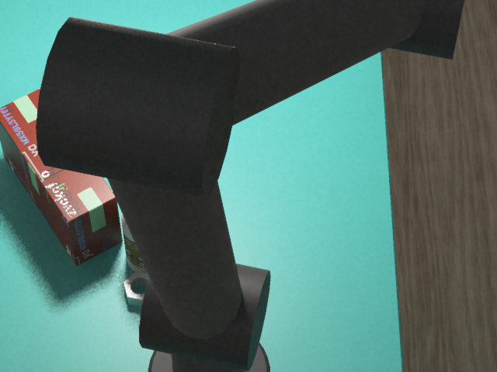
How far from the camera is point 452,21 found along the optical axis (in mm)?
1161

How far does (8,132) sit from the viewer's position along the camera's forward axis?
1.577m

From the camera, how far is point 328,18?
1.035m

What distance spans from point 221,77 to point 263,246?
2.479 feet

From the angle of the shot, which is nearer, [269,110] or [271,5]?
[271,5]

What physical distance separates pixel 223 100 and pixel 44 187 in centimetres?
68.5

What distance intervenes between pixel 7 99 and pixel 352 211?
436mm

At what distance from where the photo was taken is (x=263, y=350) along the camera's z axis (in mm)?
1499

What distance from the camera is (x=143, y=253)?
110.8cm

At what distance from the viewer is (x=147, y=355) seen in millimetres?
1531

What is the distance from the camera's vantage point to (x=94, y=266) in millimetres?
1591

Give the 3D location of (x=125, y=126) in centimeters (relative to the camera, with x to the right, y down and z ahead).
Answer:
(-7.4, -3.6, 85.8)

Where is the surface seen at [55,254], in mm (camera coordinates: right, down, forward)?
(-215, 77, 1600)

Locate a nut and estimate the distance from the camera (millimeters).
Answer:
(132, 284), 1567 millimeters

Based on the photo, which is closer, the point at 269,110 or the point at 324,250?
the point at 324,250

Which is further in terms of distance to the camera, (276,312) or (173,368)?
(276,312)

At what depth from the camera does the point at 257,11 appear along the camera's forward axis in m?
0.992

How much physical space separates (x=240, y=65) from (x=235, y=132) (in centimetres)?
75.7
